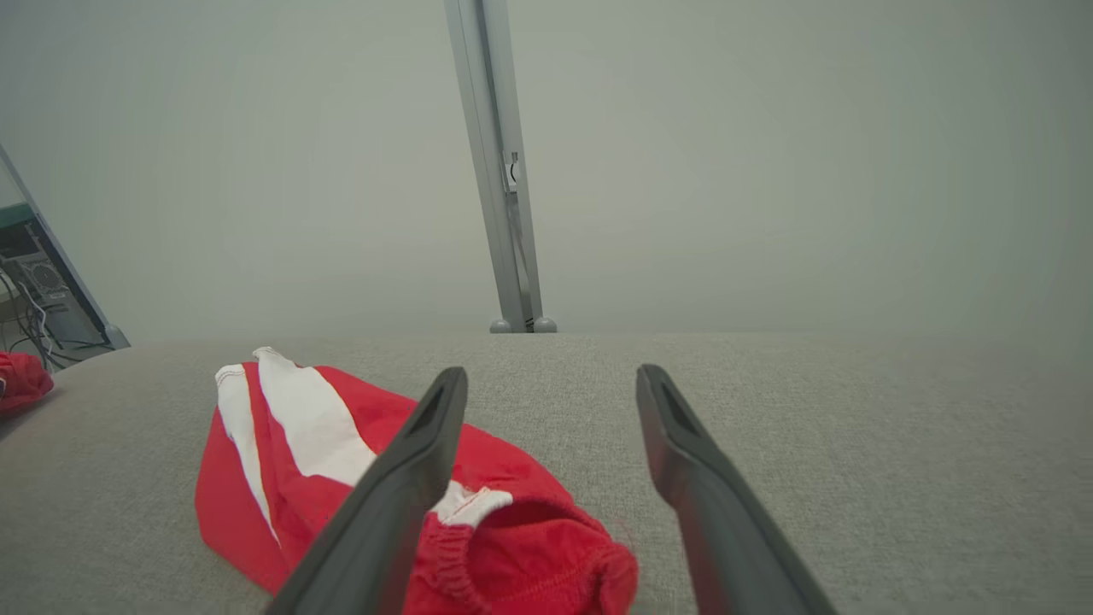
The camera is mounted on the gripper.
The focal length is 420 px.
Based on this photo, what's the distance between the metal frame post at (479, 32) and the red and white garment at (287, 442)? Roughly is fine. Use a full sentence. The Euclidean distance from the metal frame post at (479, 32) to the red and white garment at (287, 442) measures 0.54 metres.
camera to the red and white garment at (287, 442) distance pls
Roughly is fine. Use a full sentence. In camera coordinates, the red and white garment at (287, 442) has a depth of 0.23 metres.
